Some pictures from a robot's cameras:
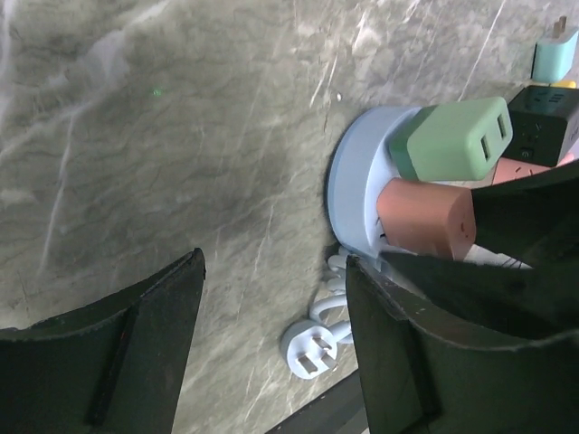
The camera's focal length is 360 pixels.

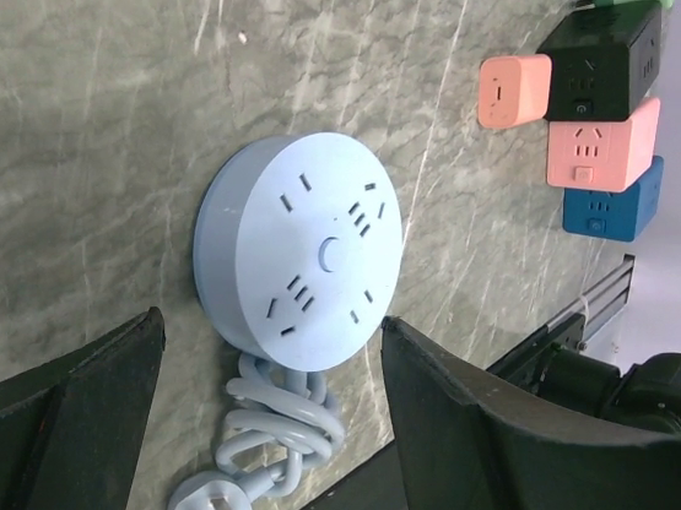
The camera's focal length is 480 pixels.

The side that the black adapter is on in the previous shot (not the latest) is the right.
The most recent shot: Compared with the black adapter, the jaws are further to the left in the image.
